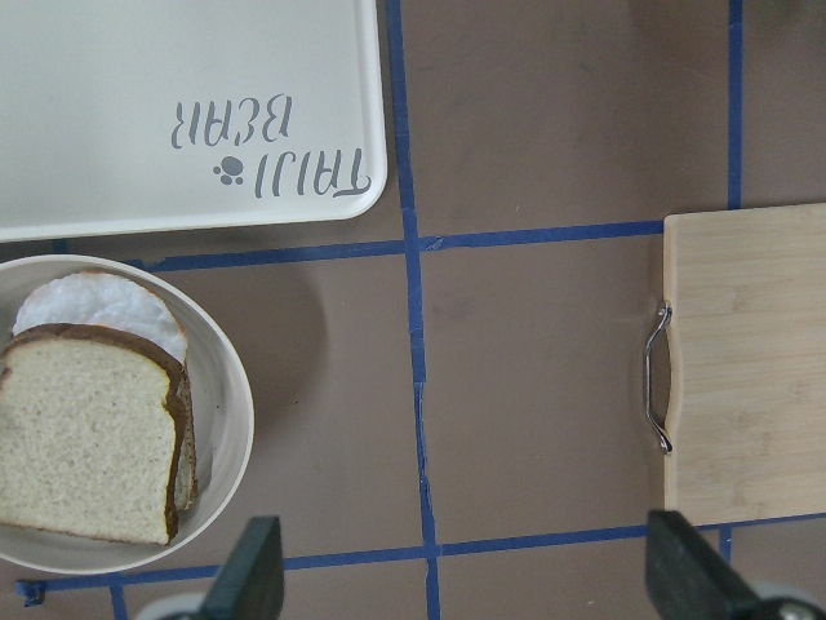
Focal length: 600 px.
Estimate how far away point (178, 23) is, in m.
0.395
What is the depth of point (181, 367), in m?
0.377
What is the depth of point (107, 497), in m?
0.367
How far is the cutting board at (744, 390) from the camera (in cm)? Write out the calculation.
Real size ≈ 23.7 cm
Opposite edges: (744, 209), (744, 519)
Size in the image = 519 − 209 = 310 px
Depth = focal length × real size ÷ size in the image = 600 × 23.7 ÷ 310 = 45.9 cm
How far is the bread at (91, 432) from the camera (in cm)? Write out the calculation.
Real size ≈ 13.3 cm
Opposite edges: (86, 535), (98, 326)
Size in the image = √((98 − 86)² + (535 − 326)²) = 209 px
Depth = focal length × real size ÷ size in the image = 600 × 13.3 ÷ 209 = 38.2 cm
